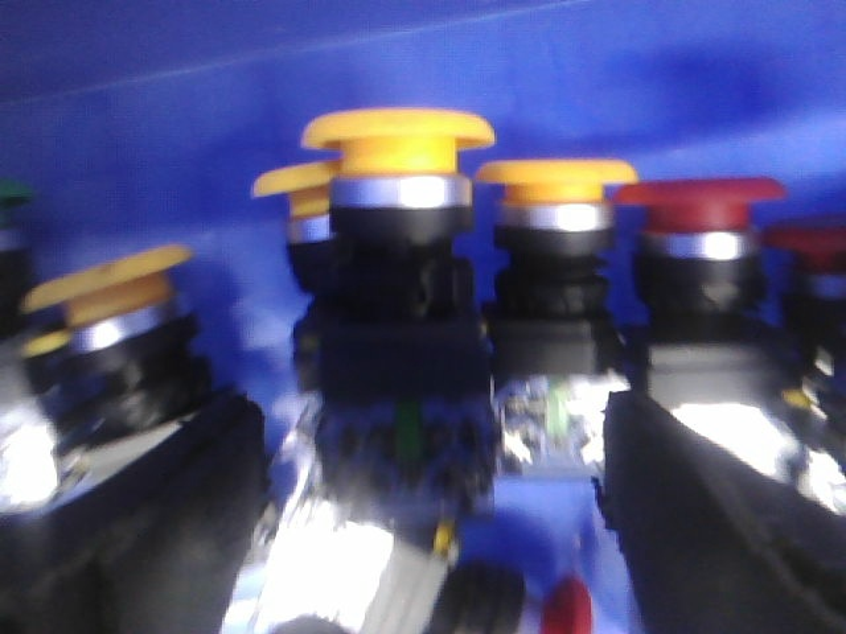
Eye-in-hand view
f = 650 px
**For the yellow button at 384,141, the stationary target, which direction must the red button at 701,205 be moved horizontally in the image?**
Left.

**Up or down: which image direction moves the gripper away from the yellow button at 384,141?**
Down.

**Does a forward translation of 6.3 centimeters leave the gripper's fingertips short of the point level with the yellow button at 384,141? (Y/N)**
N.

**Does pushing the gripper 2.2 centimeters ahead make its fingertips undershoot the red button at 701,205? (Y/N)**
Y.

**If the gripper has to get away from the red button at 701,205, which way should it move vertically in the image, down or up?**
Down.

